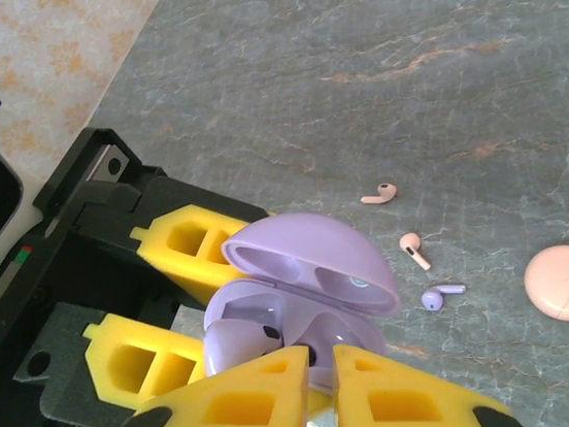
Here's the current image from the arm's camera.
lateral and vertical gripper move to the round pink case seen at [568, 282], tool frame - right: 160 millimeters, down: 81 millimeters
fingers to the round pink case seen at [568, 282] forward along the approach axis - 143 millimeters
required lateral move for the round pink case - right
